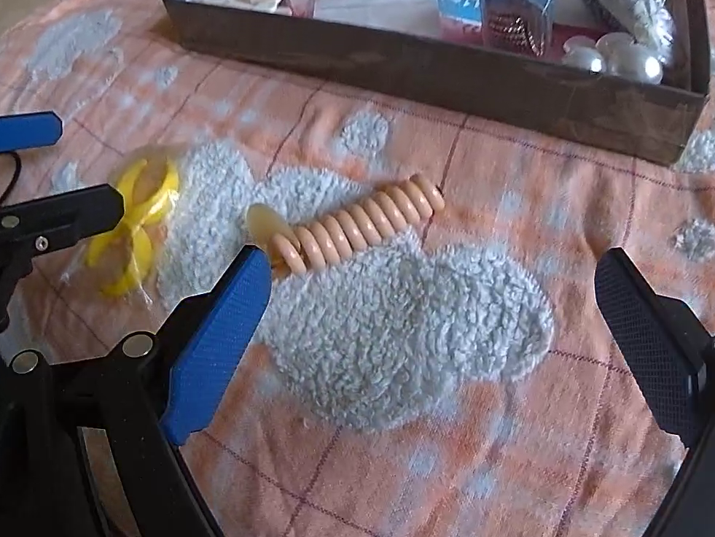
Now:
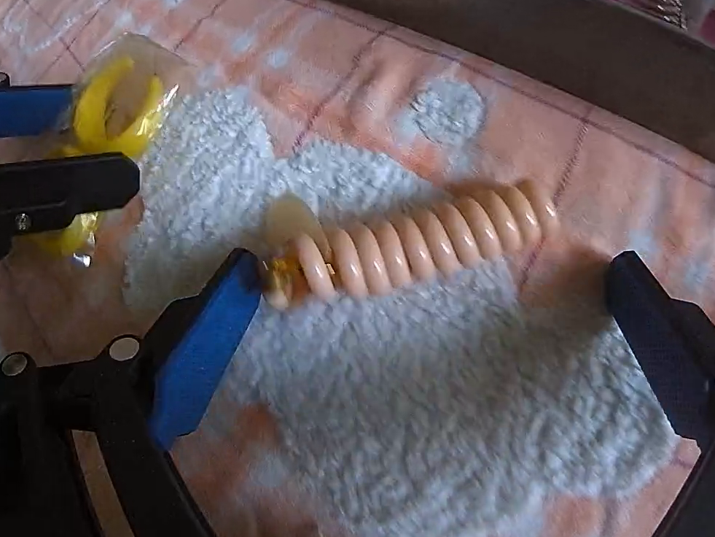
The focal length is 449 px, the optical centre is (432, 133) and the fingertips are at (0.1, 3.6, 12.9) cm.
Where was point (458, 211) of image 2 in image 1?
[374, 201]
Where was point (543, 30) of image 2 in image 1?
[421, 70]
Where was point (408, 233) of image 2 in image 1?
[344, 220]
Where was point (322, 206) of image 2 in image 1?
[289, 208]
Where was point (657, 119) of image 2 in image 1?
[520, 116]
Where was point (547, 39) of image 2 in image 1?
[425, 76]
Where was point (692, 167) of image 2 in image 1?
[548, 145]
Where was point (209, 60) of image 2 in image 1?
[200, 124]
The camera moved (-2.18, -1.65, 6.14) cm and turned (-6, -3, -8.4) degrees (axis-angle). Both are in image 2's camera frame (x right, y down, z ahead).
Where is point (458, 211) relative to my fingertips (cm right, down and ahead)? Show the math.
In image 1: (374, 201)
Lens distortion: small
Without the rotation = (374, 201) rotated by (6, 3, 8.4) degrees = (392, 146)
Disparity in x = 392 - 458 = -66 px
Pixels from centre = 392 - 432 = -40 px
Depth = (focal length × move right - pixels from centre × move ahead) / disparity = (449 × (-2.18) - (-40) × 6.14) / (-66) = (-978.82 - (-245.6)) / (-66) = -733.22 / (-66) = 11.1 cm
Right of the camera = (x - centre x) × depth / focal length = (458 - 432) × 11.1 / 449 = 0.6 cm
Down from the camera = (y - centre y) × depth / focal length = (211 - 133) × 11.1 / 449 = 1.9 cm
Offset = (right, down, depth) - fingertips = (0.6, 1.9, 11.1) - (0.1, 3.6, 12.9) = (0.5, -1.7, -1.8) cm
If I closed now, would that point be between the fingertips? no
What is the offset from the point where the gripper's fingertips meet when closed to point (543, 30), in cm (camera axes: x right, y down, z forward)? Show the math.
In image 1: (421, 70)
Lens distortion: small
Without the rotation = (421, 70) rotated by (6, 3, 8.4) degrees = (457, 22)
Disparity in x = 457 - 543 = -86 px
Pixels from centre = 457 - 432 = 25 px
Depth = (focal length × move right - pixels from centre × move ahead) / disparity = (449 × (-2.18) - 25 × 6.14) / (-86) = (-978.82 - 153.5) / (-86) = -1132.32 / (-86) = 13.2 cm
Right of the camera ≈ 3.4 cm
Down from the camera ≈ -3.1 cm
Offset = (right, down, depth) - fingertips = (3.4, -3.1, 13.2) - (0.1, 3.6, 12.9) = (3.3, -6.7, 0.3) cm
If I closed now, would that point be between the fingertips? no
